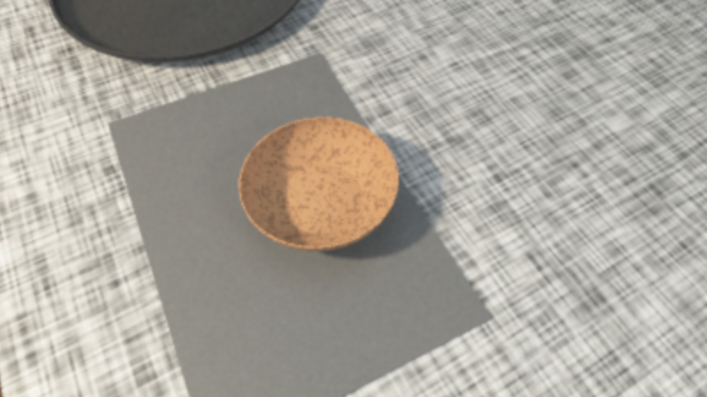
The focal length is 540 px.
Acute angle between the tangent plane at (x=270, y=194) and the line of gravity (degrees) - 59 deg
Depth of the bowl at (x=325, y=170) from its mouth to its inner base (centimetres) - 3.0 cm
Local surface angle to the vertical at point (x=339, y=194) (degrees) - 90 deg
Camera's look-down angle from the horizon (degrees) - 57 deg
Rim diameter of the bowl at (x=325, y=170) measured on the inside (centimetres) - 12.3 cm
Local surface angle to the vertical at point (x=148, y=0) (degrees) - 90 deg
